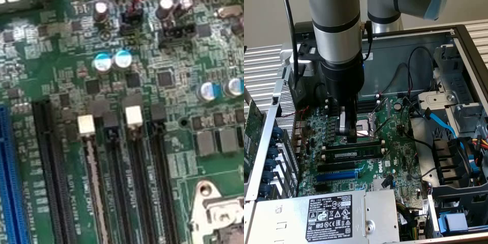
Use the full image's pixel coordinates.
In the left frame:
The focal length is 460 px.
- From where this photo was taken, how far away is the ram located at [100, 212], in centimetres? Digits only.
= 20.8
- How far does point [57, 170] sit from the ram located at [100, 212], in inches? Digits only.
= 1.1
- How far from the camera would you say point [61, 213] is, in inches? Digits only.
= 7.9
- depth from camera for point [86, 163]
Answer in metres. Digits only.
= 0.210
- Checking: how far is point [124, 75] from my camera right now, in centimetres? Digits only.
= 21.4
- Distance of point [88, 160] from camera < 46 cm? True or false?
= true
